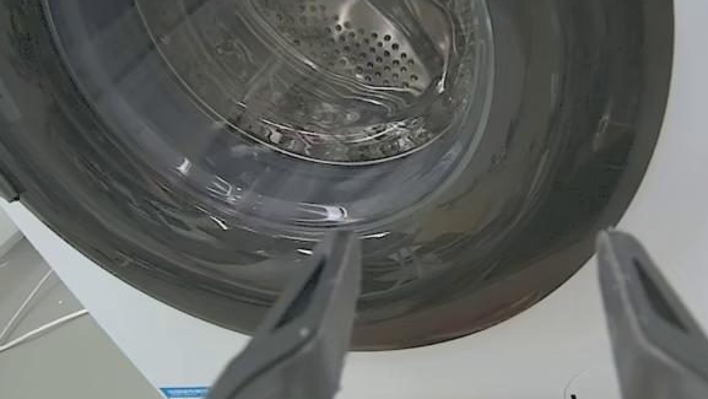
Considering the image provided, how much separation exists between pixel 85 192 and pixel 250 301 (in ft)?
0.503

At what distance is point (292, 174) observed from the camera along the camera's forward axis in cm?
52.4

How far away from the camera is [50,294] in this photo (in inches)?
52.81

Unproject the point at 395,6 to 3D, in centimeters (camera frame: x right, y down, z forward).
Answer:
(2.9, -13.5, 42.6)

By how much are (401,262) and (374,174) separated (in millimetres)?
73

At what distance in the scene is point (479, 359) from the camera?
554 millimetres

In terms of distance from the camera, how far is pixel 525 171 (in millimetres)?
383

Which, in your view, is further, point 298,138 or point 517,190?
point 298,138

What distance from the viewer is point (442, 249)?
0.444 metres

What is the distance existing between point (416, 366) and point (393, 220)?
19.3 cm

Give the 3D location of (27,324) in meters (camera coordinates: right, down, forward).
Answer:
(-0.618, 0.240, 1.270)

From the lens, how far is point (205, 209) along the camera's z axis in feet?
1.709

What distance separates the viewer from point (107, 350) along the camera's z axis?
3.593 feet

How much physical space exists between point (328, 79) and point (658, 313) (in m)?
0.415

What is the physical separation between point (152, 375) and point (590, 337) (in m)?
0.477

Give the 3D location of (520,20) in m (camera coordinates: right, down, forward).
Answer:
(0.093, -0.102, 0.333)

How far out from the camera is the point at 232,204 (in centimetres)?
52.2

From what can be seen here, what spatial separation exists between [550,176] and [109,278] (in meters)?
0.437

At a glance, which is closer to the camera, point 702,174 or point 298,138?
point 702,174

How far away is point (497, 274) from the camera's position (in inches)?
16.86
